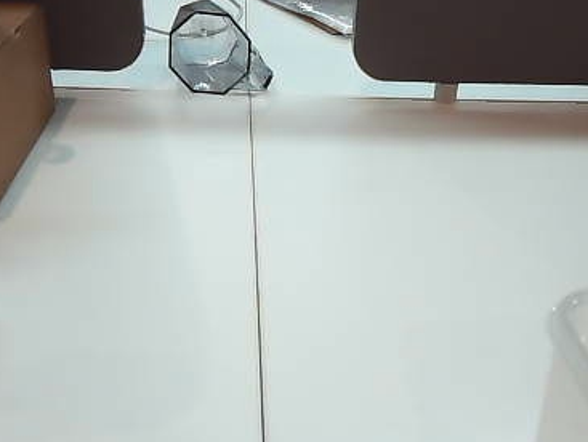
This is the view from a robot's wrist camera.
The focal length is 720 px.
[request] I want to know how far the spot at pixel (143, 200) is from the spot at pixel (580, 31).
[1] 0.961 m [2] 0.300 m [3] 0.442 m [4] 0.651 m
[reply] 3
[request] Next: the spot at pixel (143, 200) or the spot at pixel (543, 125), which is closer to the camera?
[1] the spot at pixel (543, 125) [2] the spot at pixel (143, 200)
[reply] 2
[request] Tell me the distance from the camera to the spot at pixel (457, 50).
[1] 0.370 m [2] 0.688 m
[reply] 2
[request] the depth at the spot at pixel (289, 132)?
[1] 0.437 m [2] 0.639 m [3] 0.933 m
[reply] 2
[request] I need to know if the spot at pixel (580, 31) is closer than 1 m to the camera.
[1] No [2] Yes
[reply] 2
